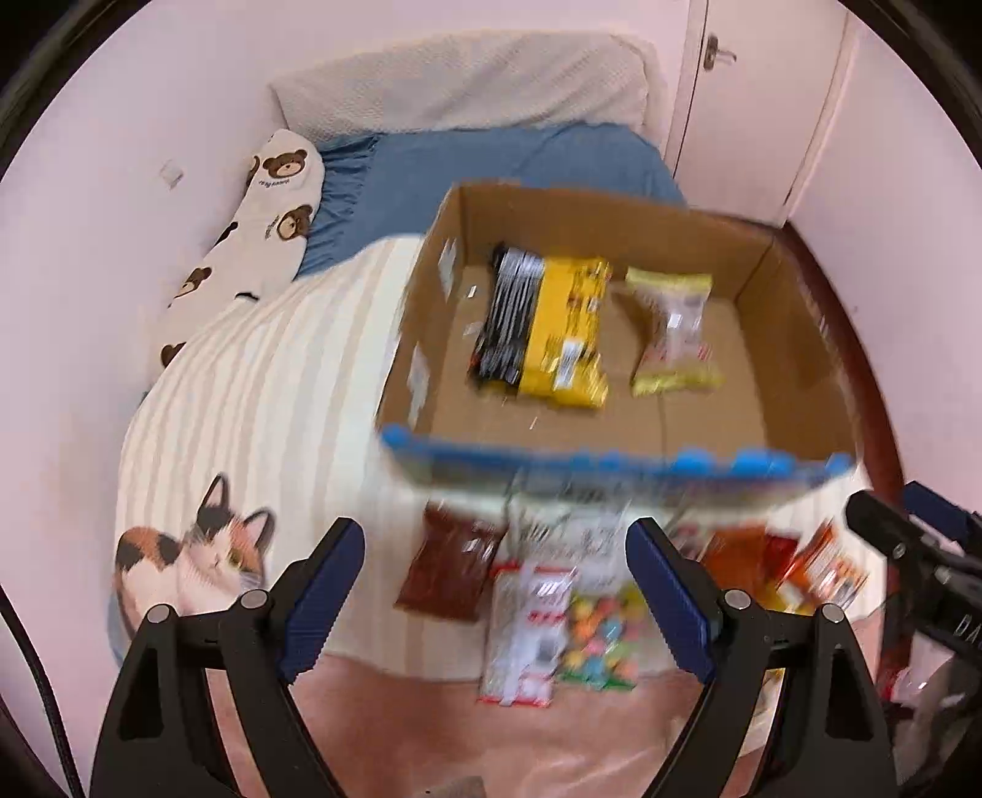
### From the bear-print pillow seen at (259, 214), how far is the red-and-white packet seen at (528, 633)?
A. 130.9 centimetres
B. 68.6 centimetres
A.

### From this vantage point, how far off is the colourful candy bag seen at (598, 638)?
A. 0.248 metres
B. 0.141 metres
A.

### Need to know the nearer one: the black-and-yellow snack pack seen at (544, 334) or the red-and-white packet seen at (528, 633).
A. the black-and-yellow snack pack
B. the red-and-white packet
B.

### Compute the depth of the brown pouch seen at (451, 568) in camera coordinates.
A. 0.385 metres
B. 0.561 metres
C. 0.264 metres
C.

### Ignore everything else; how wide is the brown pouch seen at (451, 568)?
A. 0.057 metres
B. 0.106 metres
A.

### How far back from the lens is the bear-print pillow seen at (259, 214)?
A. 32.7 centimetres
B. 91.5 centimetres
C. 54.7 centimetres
B.

